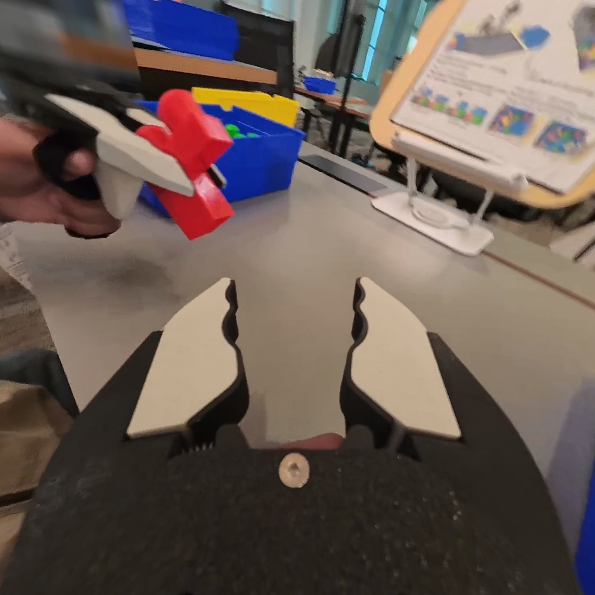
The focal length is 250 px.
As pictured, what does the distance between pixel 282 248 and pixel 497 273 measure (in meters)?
0.360

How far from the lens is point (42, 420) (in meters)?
0.235

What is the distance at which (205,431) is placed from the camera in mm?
65

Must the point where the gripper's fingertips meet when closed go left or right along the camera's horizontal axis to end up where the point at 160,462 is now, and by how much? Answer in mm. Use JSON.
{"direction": "left", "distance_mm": 29}

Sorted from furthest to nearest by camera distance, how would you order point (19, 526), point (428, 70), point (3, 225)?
point (3, 225), point (428, 70), point (19, 526)

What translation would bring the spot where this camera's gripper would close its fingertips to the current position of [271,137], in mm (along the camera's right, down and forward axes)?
(-42, -249, 260)

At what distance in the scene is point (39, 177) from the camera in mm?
193

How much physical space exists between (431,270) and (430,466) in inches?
15.22

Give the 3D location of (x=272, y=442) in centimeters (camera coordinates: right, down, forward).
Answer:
(-1.8, 10.4, 17.9)

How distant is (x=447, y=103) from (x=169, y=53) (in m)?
0.664

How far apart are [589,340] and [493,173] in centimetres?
25.5

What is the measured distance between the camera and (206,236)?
1.150ft

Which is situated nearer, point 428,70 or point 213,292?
point 213,292

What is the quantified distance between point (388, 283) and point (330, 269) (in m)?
0.083

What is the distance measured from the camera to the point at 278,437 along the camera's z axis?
0.599ft

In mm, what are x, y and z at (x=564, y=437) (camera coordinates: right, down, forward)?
(237, 124, 222)

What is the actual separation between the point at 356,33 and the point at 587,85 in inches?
37.82

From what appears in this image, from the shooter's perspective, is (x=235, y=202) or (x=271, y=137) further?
(x=235, y=202)

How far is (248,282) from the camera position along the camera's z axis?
296mm

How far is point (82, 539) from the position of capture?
4.1 cm

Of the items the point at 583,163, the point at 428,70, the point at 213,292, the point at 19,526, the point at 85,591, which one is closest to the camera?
the point at 85,591

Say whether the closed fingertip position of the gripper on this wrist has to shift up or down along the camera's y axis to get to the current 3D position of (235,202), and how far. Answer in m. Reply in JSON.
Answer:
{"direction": "up", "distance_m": 0.159}

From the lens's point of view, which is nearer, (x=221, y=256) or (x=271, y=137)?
(x=221, y=256)

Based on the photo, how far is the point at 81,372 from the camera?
0.627 ft

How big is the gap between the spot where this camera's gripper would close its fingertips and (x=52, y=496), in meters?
0.116

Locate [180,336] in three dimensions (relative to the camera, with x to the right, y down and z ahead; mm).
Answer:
(-41, 14, 87)

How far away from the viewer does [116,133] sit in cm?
15.4
